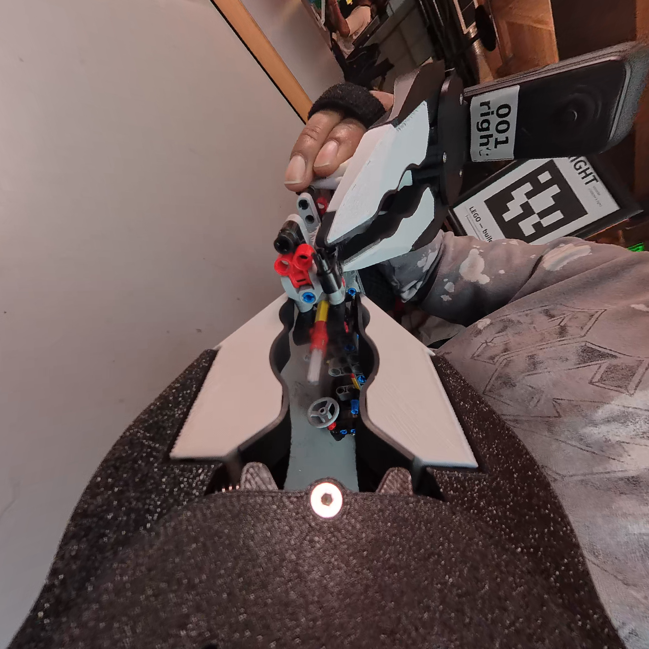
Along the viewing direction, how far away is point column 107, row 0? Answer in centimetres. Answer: 23 centimetres
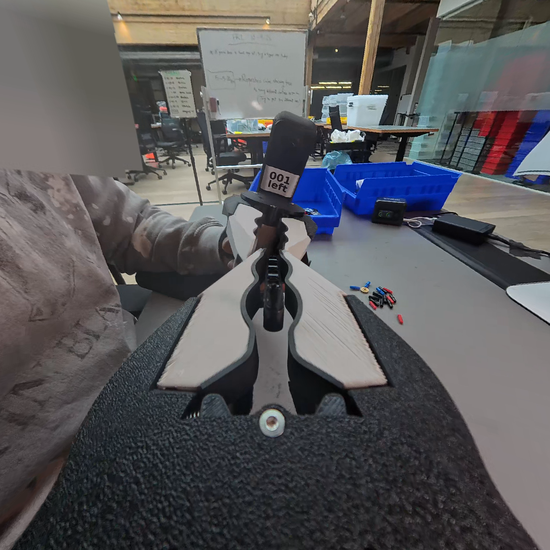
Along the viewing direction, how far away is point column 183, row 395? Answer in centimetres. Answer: 6 centimetres
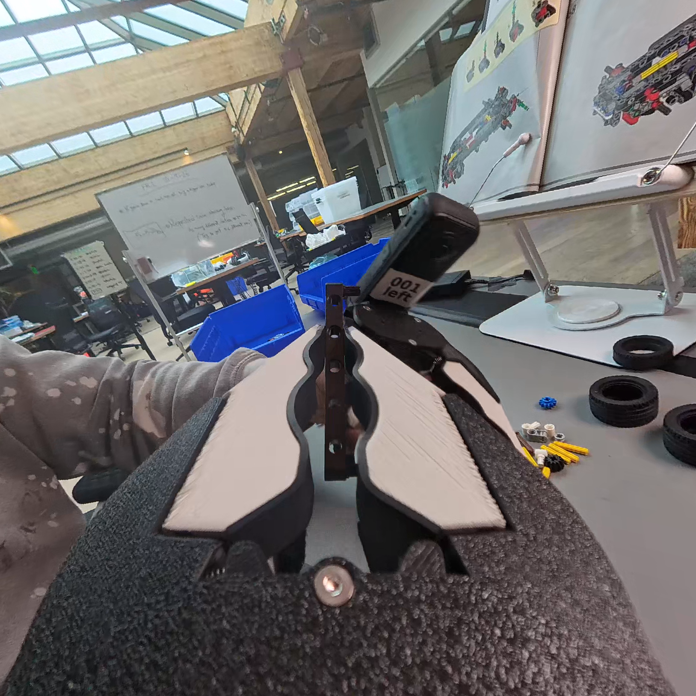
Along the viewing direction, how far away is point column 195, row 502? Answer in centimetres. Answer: 7 centimetres
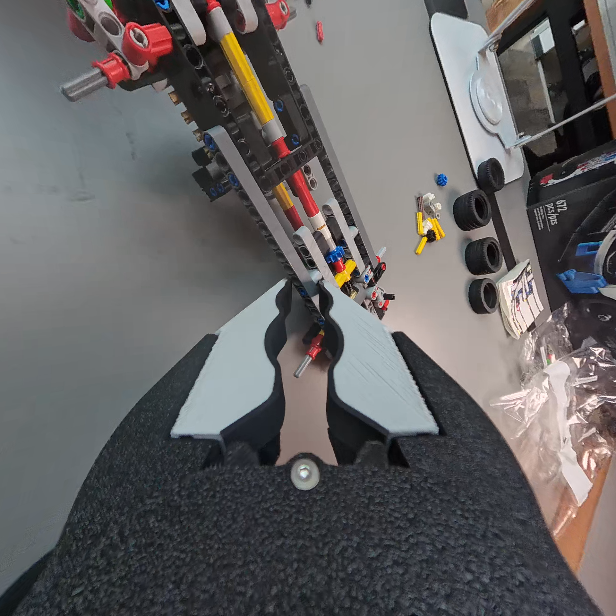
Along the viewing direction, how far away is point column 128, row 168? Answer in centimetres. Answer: 15 centimetres
